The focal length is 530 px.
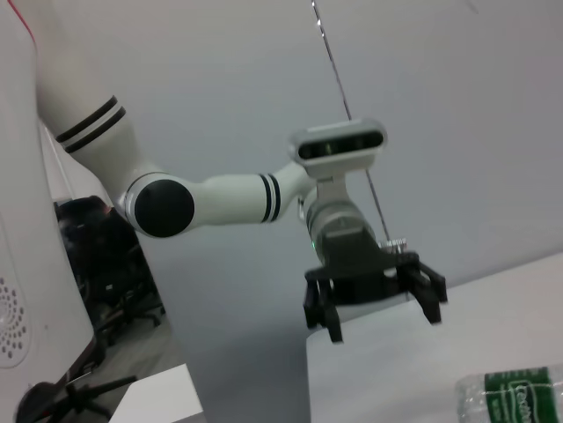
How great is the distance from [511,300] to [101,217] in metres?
3.250

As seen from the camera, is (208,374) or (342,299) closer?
(342,299)

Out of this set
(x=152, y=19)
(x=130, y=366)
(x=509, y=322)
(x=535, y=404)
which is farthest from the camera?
(x=130, y=366)

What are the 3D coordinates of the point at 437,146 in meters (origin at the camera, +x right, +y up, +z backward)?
(0.247, 0.109, -0.882)

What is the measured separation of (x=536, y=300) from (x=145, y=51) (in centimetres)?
68.9

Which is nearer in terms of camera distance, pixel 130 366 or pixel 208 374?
pixel 208 374

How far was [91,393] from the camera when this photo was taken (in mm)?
2722

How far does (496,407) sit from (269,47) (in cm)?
61.6

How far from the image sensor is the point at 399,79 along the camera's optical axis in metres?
0.864

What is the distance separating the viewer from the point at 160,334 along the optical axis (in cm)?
348.0

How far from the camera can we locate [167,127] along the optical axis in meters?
0.865

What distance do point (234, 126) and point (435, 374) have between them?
0.482 metres

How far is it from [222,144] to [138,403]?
3.005ft

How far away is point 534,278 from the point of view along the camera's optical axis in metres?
0.827

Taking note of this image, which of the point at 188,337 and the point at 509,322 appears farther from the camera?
the point at 188,337

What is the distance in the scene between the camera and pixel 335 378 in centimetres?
71.7

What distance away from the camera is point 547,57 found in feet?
2.821

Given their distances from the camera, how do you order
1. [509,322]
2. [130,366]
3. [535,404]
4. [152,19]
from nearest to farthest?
[535,404] → [509,322] → [152,19] → [130,366]

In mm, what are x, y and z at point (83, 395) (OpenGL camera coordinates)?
(-1027, -916, -2703)

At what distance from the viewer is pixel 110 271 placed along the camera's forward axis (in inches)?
144.85

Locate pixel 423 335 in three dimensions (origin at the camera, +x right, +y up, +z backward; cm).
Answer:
(19.2, -17.3, -75.6)

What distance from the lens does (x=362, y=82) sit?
863 millimetres

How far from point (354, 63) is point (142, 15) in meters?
0.342
